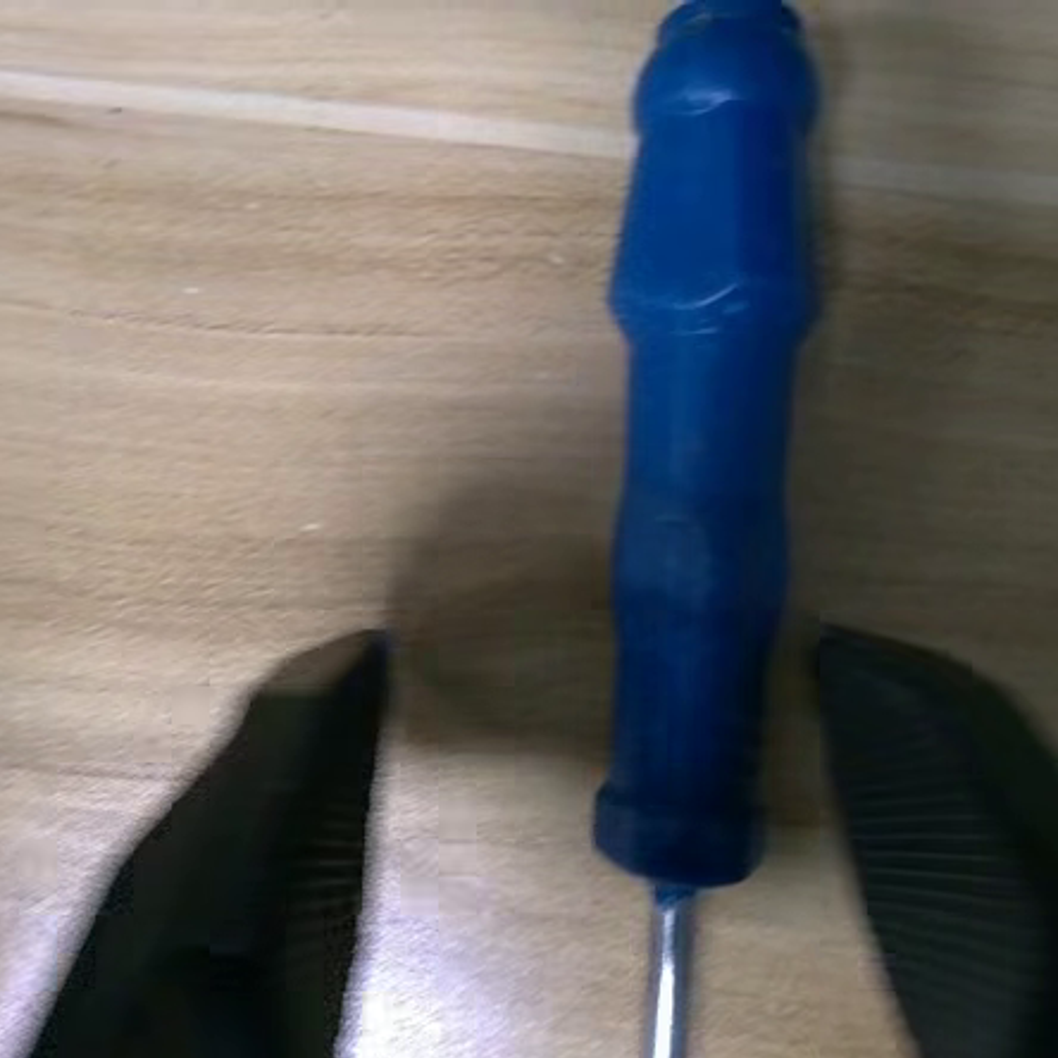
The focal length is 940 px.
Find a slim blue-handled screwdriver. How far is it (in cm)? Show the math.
Pixel: (706, 430)
Edge pixels: (616, 568), (788, 574)
Size in the image = √((788 - 616)² + (574 - 568)²) = 172 px
Actual size ≈ 1.7 cm
Distance = focal length × actual size / size in the image = 940 × 1.7 / 172 = 9.3 cm
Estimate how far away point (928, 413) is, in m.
0.10
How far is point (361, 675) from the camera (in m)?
0.09
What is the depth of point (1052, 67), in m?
0.10
